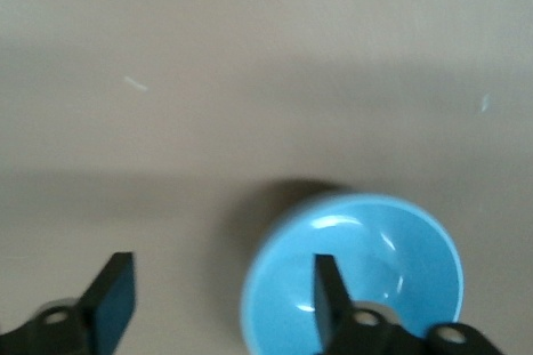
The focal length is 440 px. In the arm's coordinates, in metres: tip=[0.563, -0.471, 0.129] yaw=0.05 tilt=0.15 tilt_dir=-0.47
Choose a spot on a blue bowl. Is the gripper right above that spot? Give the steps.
Blue bowl: pixel (385, 256)
Spot straight below the gripper: (208, 188)
Gap right in the image: about 0.118 m
Gap up in the image: about -0.053 m
Image right, in the arm's axes = (cos(yaw), sin(yaw)) = (cos(0.05), sin(0.05)) = (0.999, 0.050)
Image up, in the arm's axes = (-sin(yaw), cos(yaw)) = (-0.050, 0.999)
Move = gap right * image right + gap up * image up = 0.118 * (0.999, 0.050) + (-0.053) * (-0.050, 0.999) = (0.121, -0.047) m
New position = tip + move = (0.563, -0.471) + (0.121, -0.047) = (0.684, -0.518) m
Length of the move = sqrt(0.121^2 + (-0.047)^2) = 0.130 m
Lined up (within 0.02 m)? 0.130 >= 0.02, so no
